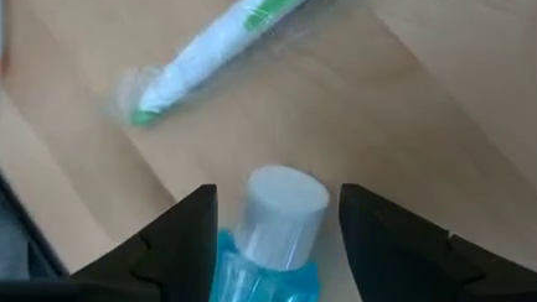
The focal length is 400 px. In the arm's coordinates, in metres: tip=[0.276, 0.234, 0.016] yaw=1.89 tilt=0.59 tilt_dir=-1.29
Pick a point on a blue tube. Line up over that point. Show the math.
Blue tube: pixel (263, 265)
Where the gripper would land: (292, 187)
Error right in the picture: about -0.004 m
Error up in the picture: about -0.024 m
Picture right, in the arm's axes = (cos(yaw), sin(yaw)) = (cos(1.89), sin(1.89)) = (-0.314, 0.949)
Picture up, in the arm's axes = (-sin(yaw), cos(yaw)) = (-0.949, -0.314)
Move = error right * picture right + error up * picture up = -0.004 * (-0.314, 0.949) + (-0.024) * (-0.949, -0.314) = (0.024, 0.004) m
Goal = tip + move = (0.276, 0.234) + (0.024, 0.004) = (0.300, 0.238) m
Length of the move = sqrt(0.024^2 + 0.004^2) = 0.024 m
Lined up to begin with (within 0.02 m)? 0.024 >= 0.02, so no
